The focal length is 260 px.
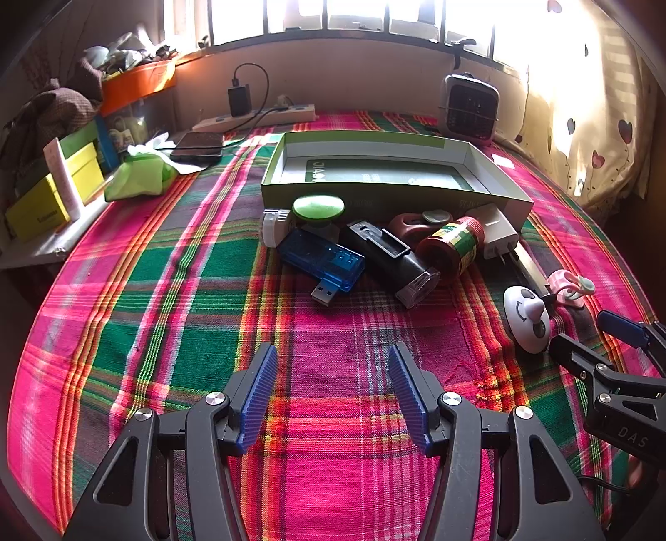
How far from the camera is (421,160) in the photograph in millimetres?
286

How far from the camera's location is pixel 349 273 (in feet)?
0.47

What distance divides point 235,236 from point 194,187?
13.1 centimetres

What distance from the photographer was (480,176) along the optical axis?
0.26 metres

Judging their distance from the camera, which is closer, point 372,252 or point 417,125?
point 372,252

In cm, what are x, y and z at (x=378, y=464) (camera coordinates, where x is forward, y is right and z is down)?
(9.0, 2.0, 7.9)

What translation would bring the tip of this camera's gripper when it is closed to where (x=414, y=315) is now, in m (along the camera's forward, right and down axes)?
(0.011, 0.047, -0.016)

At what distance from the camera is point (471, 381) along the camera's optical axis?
11.3cm

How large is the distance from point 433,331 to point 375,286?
4.5 centimetres

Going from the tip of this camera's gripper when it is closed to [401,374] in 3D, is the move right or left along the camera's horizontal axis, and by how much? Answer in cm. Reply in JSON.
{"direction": "right", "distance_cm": 2.7}

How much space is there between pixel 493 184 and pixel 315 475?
0.31m

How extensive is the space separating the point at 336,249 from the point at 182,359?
111 millimetres

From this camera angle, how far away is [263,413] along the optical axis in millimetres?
87

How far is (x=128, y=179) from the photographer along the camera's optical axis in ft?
0.71

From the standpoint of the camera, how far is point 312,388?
115 millimetres

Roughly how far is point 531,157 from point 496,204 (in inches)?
17.69

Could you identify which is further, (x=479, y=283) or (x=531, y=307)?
(x=479, y=283)

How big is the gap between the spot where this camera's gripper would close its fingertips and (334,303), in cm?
2.9

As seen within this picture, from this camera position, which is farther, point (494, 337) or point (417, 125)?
point (417, 125)

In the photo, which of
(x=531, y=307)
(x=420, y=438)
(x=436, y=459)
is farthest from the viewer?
(x=531, y=307)

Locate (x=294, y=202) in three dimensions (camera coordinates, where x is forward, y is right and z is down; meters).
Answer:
(0.177, -0.027, -0.058)

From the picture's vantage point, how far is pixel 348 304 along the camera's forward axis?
147 mm

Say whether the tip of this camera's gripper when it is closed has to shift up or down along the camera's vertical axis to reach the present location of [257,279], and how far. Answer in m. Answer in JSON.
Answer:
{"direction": "up", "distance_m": 0.037}

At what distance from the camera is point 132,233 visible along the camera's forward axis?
201 mm

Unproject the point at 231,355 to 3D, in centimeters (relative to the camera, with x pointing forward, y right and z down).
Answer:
(12.5, -5.4, 3.9)

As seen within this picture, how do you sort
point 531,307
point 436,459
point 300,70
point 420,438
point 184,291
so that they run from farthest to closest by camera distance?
1. point 300,70
2. point 184,291
3. point 531,307
4. point 436,459
5. point 420,438

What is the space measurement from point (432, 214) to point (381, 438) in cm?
14.8
